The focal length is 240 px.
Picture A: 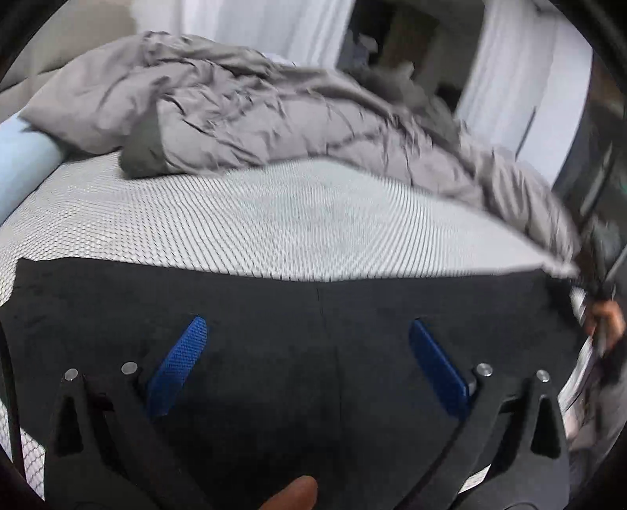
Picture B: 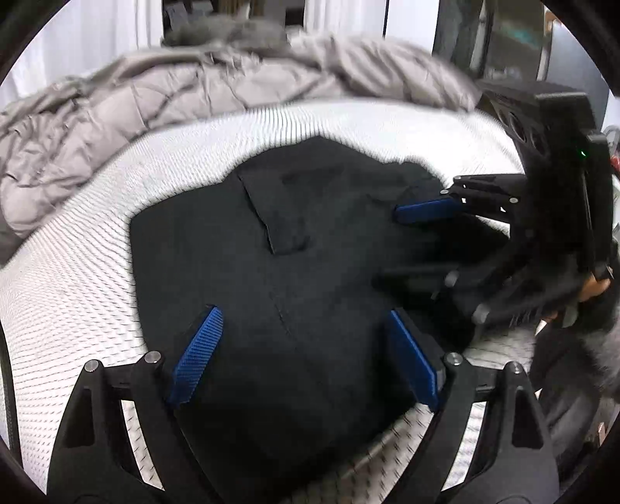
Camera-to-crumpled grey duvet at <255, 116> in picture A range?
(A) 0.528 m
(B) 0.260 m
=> (A)
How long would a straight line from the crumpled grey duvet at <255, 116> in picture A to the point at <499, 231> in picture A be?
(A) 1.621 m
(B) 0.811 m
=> (B)
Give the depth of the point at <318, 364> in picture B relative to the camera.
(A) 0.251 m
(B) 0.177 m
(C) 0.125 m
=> (C)
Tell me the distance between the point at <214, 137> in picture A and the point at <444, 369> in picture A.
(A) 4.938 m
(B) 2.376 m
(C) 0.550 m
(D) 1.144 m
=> (C)
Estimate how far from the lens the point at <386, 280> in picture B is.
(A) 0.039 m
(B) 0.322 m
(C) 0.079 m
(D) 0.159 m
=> (D)
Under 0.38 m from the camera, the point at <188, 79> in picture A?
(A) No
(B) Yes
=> (A)
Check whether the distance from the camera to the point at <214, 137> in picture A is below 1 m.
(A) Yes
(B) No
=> (A)
